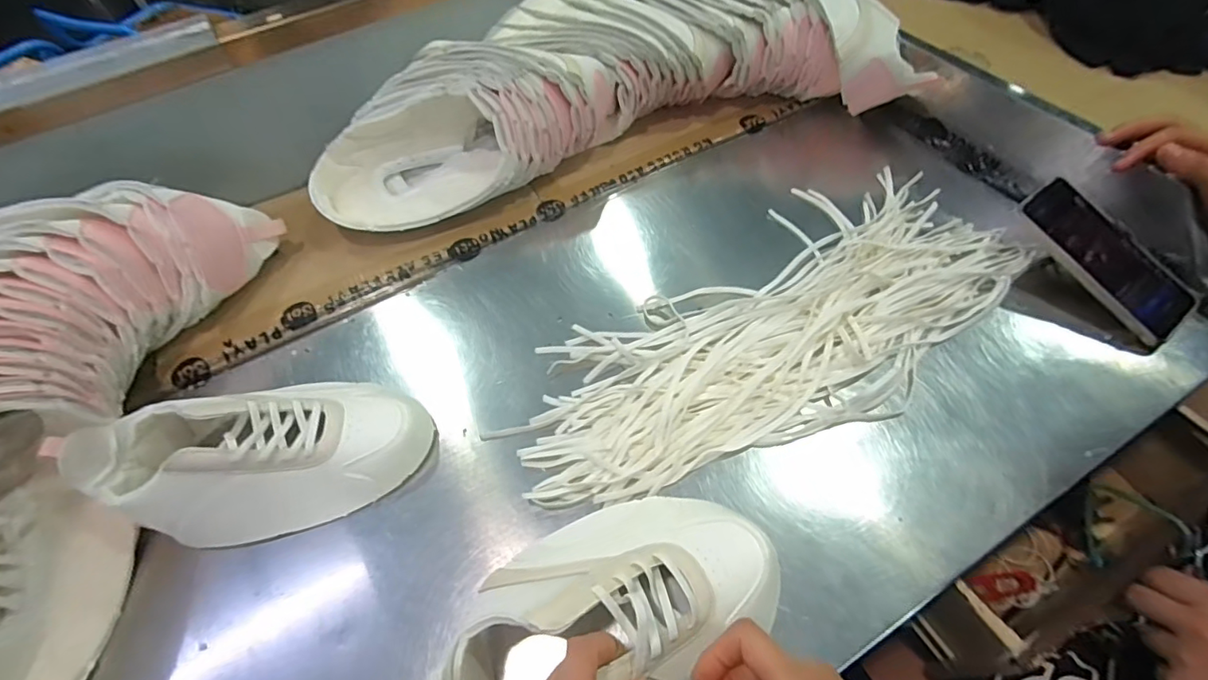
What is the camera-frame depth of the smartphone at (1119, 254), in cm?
48.4
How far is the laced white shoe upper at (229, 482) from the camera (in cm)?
43.1
